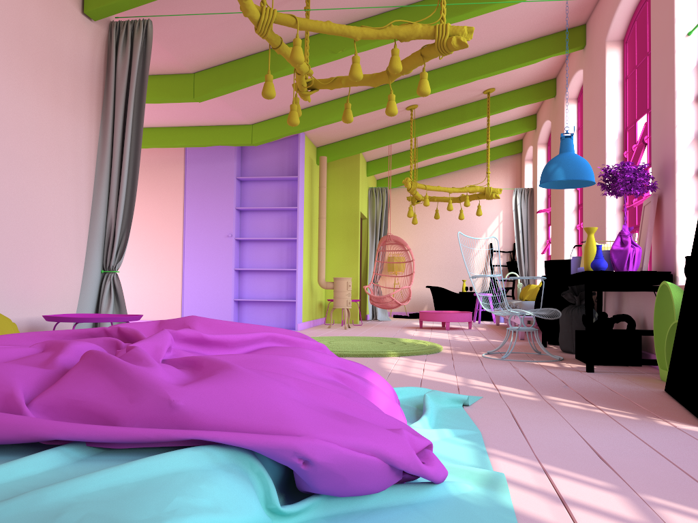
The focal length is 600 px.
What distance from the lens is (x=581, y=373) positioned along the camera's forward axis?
15.7 feet

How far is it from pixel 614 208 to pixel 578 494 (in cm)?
561

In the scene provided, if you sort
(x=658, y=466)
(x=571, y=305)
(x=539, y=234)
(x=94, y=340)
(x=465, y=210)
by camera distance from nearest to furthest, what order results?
(x=658, y=466), (x=94, y=340), (x=571, y=305), (x=539, y=234), (x=465, y=210)

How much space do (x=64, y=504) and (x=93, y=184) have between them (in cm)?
388

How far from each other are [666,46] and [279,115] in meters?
4.94

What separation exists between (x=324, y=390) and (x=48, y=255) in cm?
297

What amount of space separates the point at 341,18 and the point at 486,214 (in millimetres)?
8727

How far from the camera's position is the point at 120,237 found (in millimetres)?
4751

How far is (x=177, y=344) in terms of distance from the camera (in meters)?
2.19

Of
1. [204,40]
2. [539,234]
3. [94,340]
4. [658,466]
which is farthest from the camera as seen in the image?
[539,234]

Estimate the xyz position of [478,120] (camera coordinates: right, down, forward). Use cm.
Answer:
(243, -276, 1130)

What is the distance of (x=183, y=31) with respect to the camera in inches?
220

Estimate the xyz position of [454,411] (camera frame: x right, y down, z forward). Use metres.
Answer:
(0.56, 0.76, 3.19)

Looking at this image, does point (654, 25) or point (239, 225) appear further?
point (239, 225)

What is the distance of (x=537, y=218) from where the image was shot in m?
11.7

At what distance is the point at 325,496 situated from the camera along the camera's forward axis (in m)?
1.72

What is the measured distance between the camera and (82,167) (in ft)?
14.8

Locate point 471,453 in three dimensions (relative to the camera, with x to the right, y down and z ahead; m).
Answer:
(0.48, 0.73, 2.38)

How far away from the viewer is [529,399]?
3.61m

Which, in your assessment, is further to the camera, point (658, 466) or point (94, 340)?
point (94, 340)

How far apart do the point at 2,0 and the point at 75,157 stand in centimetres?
111

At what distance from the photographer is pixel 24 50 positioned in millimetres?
3865

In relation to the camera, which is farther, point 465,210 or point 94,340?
point 465,210
